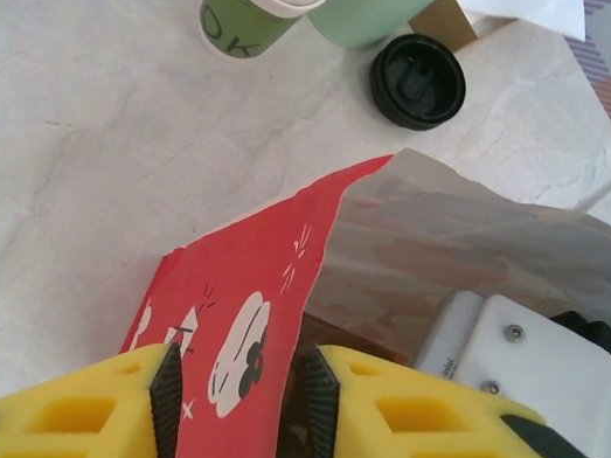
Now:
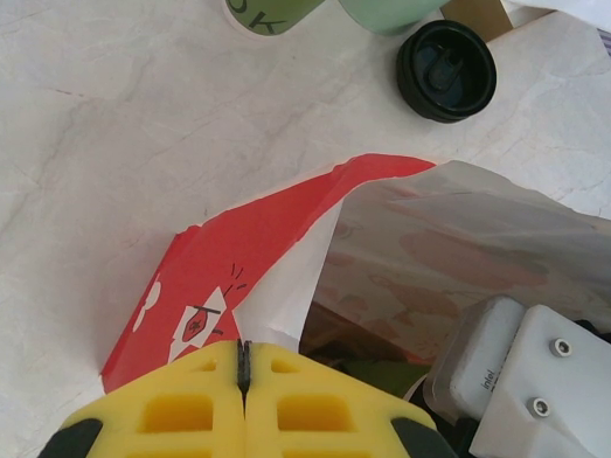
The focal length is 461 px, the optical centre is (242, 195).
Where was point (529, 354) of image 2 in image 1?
[484, 341]
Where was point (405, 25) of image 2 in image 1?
[376, 40]
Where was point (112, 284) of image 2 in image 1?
[108, 304]
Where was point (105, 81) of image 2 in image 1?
[92, 110]
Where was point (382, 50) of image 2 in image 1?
[356, 65]
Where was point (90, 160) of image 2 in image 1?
[81, 186]
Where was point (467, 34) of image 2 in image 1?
[435, 46]
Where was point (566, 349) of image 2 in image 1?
[519, 335]
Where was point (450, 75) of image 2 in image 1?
[422, 85]
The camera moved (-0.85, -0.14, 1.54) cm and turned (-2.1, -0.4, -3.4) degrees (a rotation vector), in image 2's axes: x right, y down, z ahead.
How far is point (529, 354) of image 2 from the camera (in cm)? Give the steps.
Same point in image 1: (484, 341)
Lens distortion: small
With the camera's turn undone = (484, 341) rotated by (2.1, 0.4, 3.4) degrees = (477, 337)
Shift in x = 477 - 529 = -52 px
Pixels from centre = 477 - 242 = 235 px
Depth = (focal length * move right - pixels from centre * move ahead) / shift = (461 * (-0.85) - 235 * 1.54) / (-52) = (-391.85 - 361.9) / (-52) = -753.75 / (-52) = 14.5 cm
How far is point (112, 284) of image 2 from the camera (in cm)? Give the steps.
Same point in image 1: (108, 304)
Lens distortion: small
With the camera's turn undone = (108, 304) rotated by (2.1, 0.4, 3.4) degrees = (107, 278)
Shift in y = 278 - 284 = -6 px, too small to triangulate
Depth by eye ~ 31.0 cm
